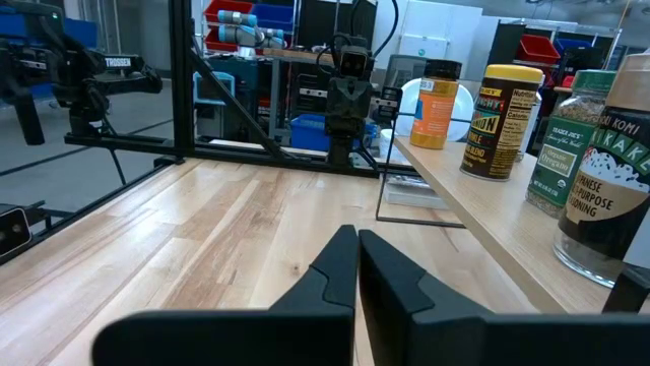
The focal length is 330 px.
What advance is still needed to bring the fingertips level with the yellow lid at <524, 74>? Approximately 8.4 inches.
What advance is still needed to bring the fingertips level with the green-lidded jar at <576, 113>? Approximately 5.7 inches.
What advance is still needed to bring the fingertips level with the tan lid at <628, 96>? Approximately 2.5 inches.
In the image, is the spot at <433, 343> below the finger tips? Yes.
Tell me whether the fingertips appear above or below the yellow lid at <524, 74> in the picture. The fingertips appear below the yellow lid at <524, 74> in the picture.
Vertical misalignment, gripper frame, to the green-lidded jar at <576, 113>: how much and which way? Should be 0.8 inches up.
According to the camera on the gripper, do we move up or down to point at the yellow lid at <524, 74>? I'd say up.
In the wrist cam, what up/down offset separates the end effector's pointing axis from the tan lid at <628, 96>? You need 1.6 inches up.
